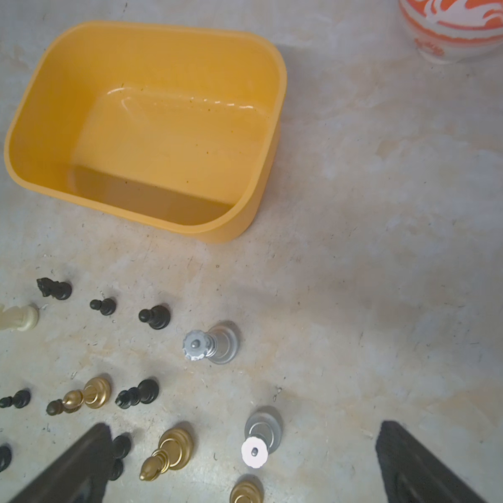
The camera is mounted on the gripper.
Along the hand's own axes, what displacement gets it to the gold pawn @ x=171, y=456?
a. 2.3 inches right; 5.4 inches up; 2.8 inches forward b. 2.3 inches right; 5.4 inches down; 2.8 inches forward c. 2.3 inches left; 5.4 inches down; 2.8 inches forward d. 2.3 inches left; 5.4 inches up; 2.8 inches forward
Answer: c
How far does the camera sit from the yellow box @ x=143, y=133?
a. 6.5 inches b. 1.9 inches c. 3.5 inches d. 12.1 inches
Answer: d
Give the horizontal offset in the image from the fingertips to the yellow box @ x=143, y=133.
a. 4.5 inches left b. 4.5 inches right
Answer: a
